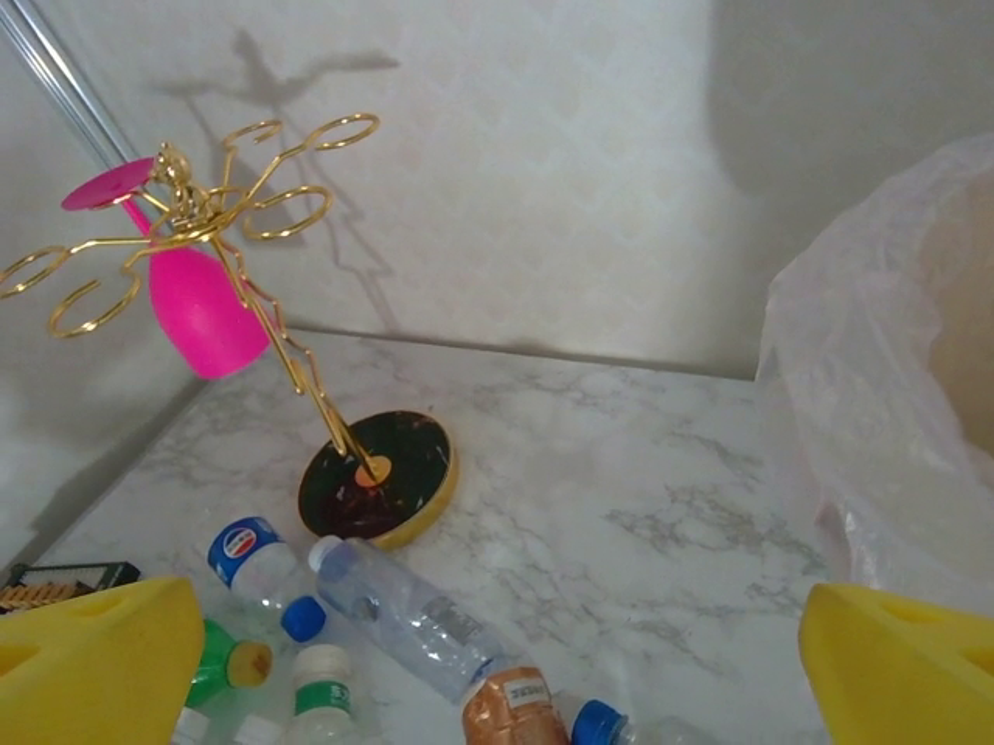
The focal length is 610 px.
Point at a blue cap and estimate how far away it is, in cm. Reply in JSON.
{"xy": [302, 621], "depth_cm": 46.0}
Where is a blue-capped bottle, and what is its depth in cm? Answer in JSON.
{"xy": [250, 557], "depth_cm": 48.5}
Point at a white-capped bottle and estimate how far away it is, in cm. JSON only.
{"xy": [322, 666], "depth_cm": 41.9}
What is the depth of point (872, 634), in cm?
7.7
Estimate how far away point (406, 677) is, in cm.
43.8
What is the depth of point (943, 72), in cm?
34.0
